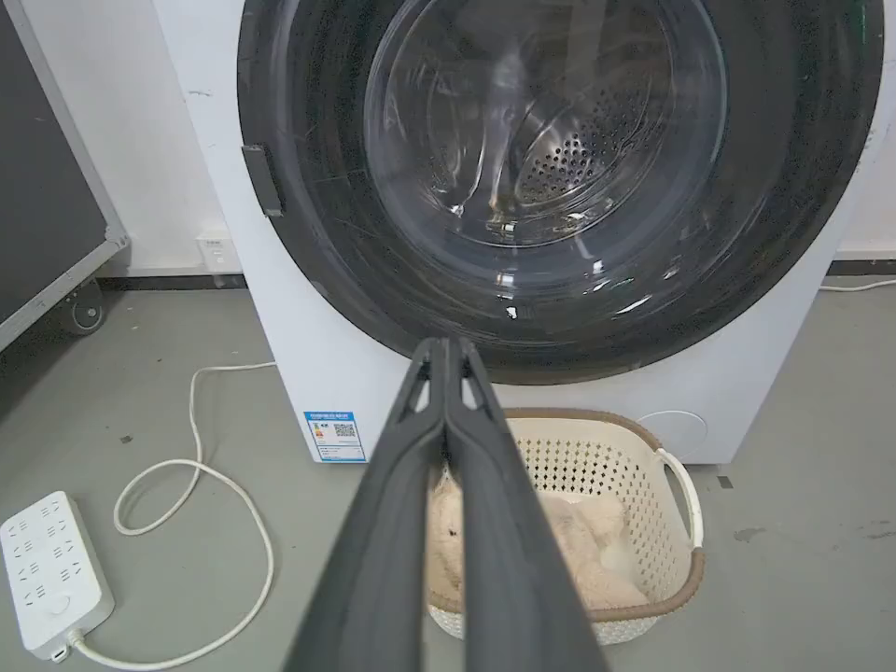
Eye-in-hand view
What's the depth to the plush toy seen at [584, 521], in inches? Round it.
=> about 21 in
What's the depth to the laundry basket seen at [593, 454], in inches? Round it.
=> about 23 in
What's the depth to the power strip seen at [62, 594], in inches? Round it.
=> about 22 in
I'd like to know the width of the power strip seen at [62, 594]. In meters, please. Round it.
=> about 0.11 m
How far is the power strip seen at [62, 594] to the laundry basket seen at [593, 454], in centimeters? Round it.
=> about 70 cm
